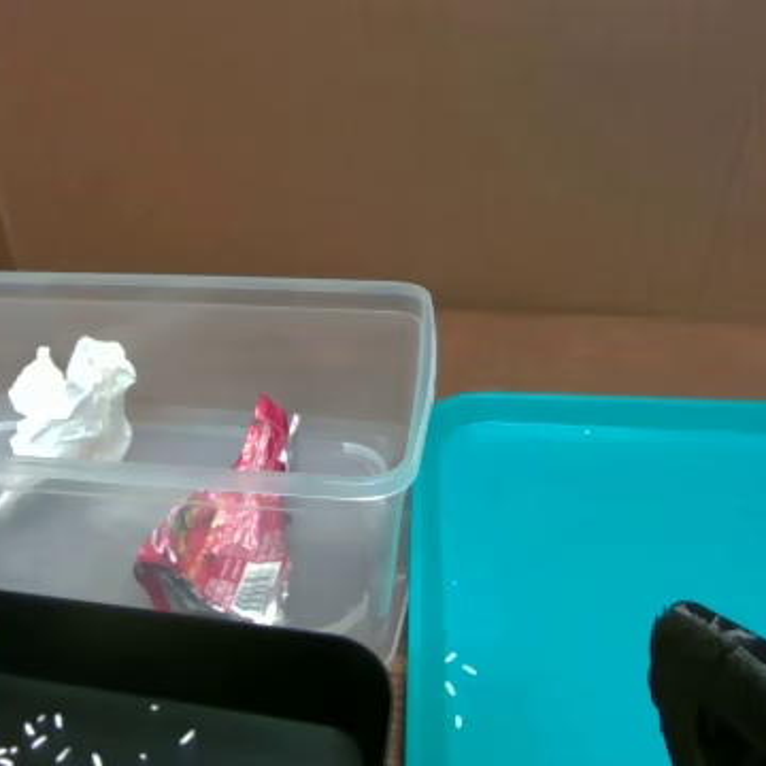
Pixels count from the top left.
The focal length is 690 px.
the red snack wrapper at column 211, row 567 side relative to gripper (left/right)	left
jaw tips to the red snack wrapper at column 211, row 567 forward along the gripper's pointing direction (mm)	148
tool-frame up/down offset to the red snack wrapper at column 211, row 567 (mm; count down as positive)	117
